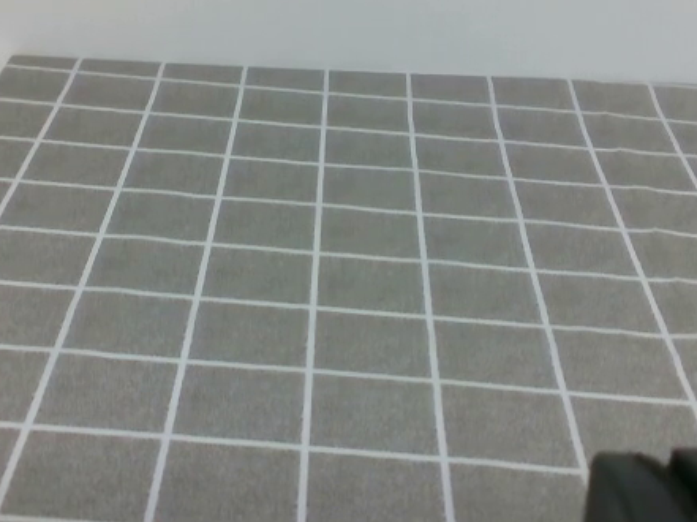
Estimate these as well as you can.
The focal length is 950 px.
[INFO] closer one (pixel (32, 487), pixel (441, 135)): pixel (32, 487)
[INFO] pixel (438, 358) depth estimate: 42.3 centimetres
[INFO] pixel (441, 135)–pixel (278, 179) distance: 11.9 centimetres
[INFO] distance camera to pixel (35, 356): 38.8 centimetres
[INFO] depth margin pixel (278, 179) over pixel (332, 283): 7.0 centimetres
[INFO] pixel (658, 356) distance to camera: 44.1 centimetres
[INFO] pixel (32, 487) distance from pixel (438, 358): 18.0 centimetres
